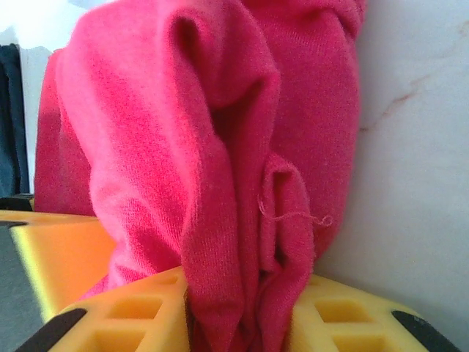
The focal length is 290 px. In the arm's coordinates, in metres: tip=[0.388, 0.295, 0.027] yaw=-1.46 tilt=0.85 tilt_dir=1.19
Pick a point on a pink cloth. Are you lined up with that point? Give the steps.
Pink cloth: at (193, 115)
Where the gripper would land if it went straight down: (261, 268)
Offset right in the picture ≈ 0.010 m, ignoring height (the point only appears left of the landing spot because of the viewpoint)
Offset up in the picture ≈ 0.049 m
Picture right, in the arm's axes = (cos(yaw), sin(yaw)) = (cos(-1.46), sin(-1.46)) = (0.111, -0.994)
Picture up, in the arm's axes = (-sin(yaw), cos(yaw)) = (0.994, 0.111)
Move = offset right · picture right + offset up · picture up = 0.010 · (0.111, -0.994) + 0.049 · (0.994, 0.111) = (0.050, -0.005) m
Goal = tip + move = (0.388, 0.295) + (0.050, -0.005) = (0.438, 0.290) m
Length of the move = √(0.050² + (-0.005)²) = 0.050 m
Lined up (within 0.02 m)? 0.050 ≥ 0.02, so no
